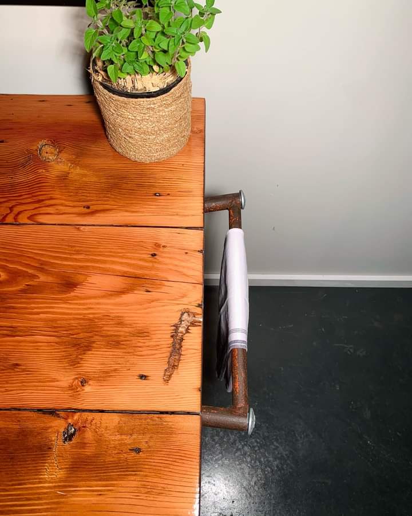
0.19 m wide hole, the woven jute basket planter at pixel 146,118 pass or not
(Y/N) Y
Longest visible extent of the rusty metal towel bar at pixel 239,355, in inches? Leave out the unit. 13.6
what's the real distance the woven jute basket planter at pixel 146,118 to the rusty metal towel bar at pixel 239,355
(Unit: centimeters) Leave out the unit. 38.6
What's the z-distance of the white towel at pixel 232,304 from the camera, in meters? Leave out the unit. 1.002
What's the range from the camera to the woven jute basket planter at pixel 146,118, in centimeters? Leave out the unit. 95.0
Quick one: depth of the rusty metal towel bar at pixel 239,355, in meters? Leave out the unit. 0.955
